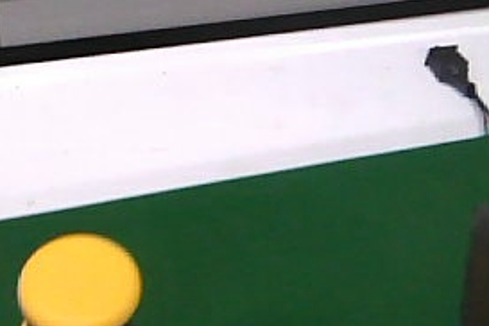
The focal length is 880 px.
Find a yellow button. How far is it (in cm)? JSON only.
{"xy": [79, 285], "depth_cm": 28.6}
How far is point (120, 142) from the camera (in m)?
0.520
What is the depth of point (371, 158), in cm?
43.4
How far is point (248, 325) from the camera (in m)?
0.359
